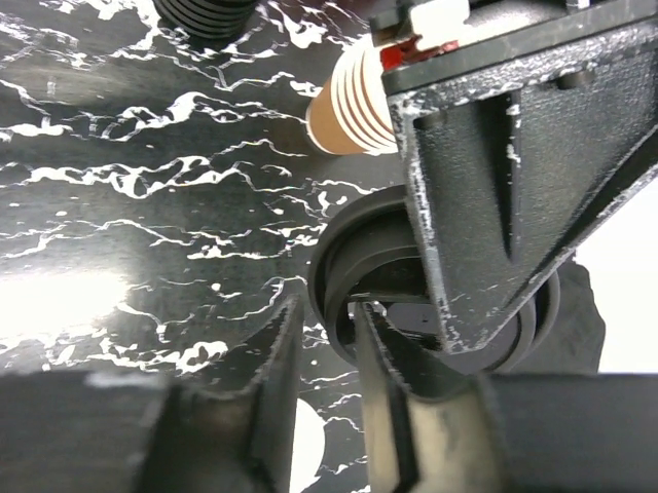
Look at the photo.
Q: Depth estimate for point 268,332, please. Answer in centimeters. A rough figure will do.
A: 10
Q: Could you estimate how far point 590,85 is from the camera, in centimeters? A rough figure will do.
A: 8
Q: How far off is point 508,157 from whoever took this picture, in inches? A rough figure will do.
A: 4
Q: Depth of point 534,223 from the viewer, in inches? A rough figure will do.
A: 4
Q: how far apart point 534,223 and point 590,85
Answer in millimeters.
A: 33
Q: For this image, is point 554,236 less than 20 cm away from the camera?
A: Yes
